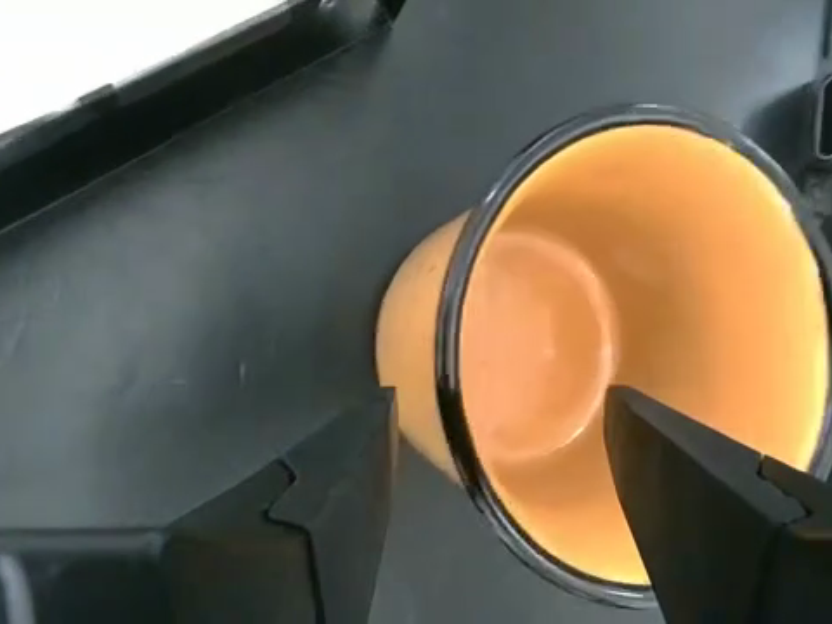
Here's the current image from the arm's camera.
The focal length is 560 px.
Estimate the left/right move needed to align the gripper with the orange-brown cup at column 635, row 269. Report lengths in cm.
right by 5.1
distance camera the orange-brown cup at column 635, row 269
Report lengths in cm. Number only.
19.1
